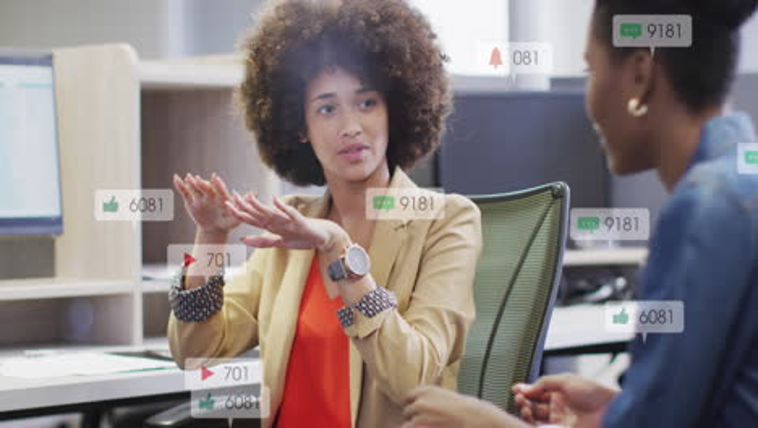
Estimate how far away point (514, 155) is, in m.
4.433
